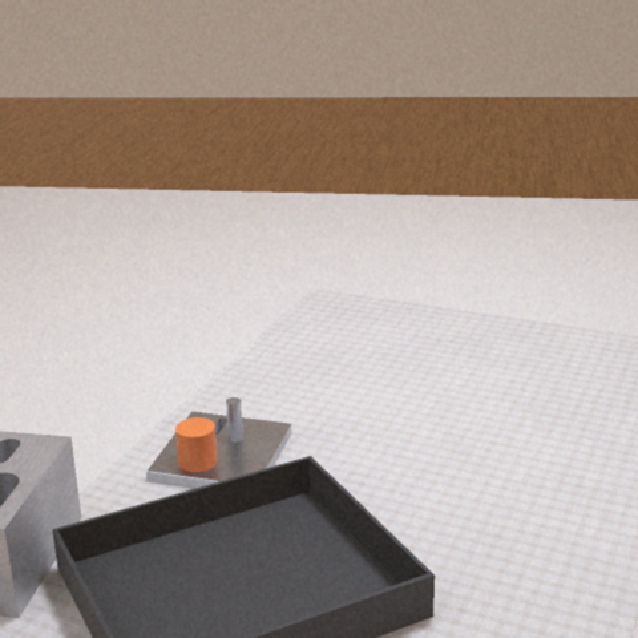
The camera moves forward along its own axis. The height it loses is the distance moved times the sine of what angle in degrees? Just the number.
24
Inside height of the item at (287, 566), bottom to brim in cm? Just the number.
2.5
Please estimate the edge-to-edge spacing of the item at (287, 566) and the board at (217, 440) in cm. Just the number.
1.1
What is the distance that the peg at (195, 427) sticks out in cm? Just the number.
2.6
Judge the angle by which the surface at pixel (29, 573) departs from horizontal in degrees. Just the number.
90
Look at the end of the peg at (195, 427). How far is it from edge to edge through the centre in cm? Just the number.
2.5
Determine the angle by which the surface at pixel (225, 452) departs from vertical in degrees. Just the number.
90
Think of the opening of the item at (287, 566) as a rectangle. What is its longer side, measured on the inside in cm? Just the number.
16.1
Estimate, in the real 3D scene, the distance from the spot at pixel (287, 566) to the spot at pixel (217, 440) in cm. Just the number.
14.0
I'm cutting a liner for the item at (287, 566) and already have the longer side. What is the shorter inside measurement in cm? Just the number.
12.9
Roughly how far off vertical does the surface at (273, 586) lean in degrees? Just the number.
90
